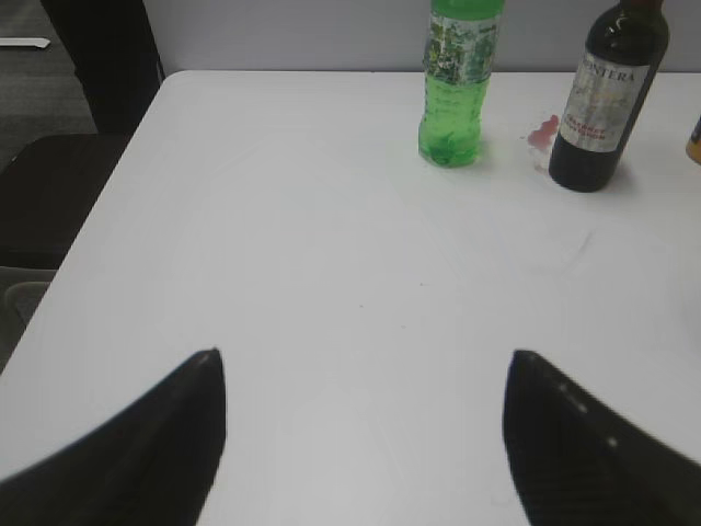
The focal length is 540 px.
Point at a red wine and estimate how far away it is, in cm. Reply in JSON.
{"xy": [607, 98], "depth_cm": 42.5}
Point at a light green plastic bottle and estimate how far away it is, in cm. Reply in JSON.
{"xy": [459, 82], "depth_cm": 45.5}
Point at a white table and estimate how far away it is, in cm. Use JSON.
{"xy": [329, 286], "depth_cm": 43.1}
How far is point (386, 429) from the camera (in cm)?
34.9
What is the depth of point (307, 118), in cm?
59.4
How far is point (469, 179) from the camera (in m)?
0.516
